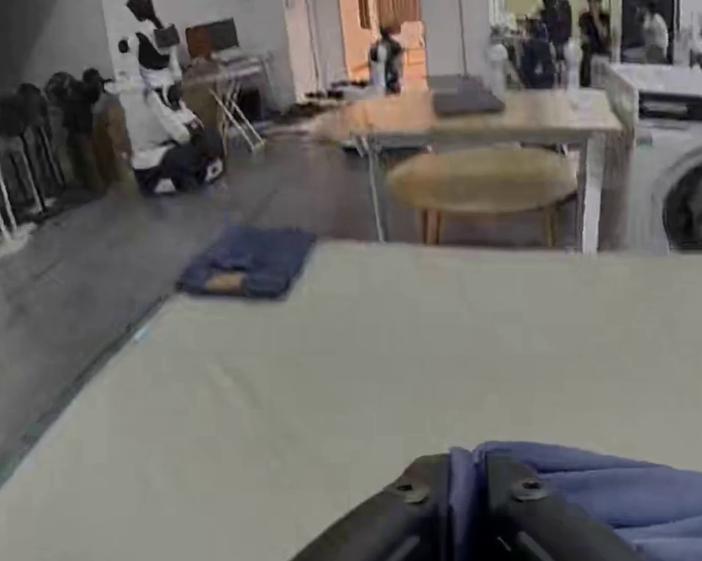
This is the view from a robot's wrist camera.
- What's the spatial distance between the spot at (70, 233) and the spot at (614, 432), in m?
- Roughly 3.77 m
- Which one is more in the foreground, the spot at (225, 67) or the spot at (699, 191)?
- The spot at (699, 191)
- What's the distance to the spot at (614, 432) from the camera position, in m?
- Roughly 0.53 m
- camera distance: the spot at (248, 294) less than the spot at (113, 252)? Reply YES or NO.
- YES
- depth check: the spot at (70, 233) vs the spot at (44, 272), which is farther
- The spot at (70, 233)
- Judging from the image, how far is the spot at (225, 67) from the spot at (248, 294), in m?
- Roughly 4.37 m
